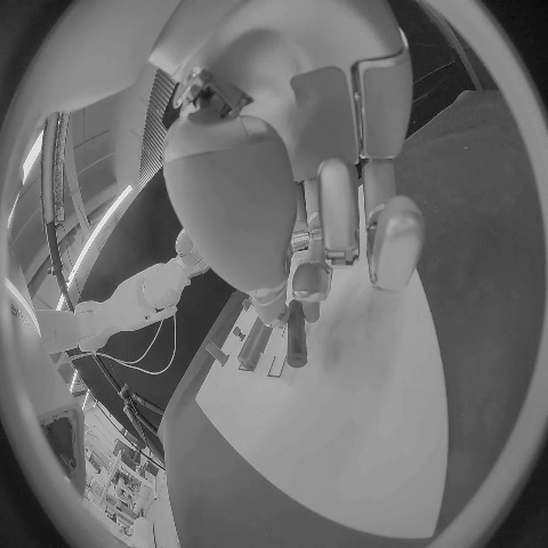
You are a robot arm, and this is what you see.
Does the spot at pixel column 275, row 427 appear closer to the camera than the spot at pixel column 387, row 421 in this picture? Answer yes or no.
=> No.
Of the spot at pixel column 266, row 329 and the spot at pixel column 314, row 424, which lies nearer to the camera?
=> The spot at pixel column 314, row 424.
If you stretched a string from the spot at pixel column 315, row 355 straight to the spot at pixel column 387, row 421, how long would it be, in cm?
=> 7.4 cm.
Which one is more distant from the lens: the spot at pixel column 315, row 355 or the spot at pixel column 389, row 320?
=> The spot at pixel column 315, row 355.
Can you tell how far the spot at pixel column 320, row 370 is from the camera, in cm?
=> 10.9 cm.
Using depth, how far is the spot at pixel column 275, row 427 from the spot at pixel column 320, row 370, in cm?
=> 5.3 cm.
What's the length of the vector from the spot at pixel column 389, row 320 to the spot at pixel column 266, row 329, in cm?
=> 13.0 cm.
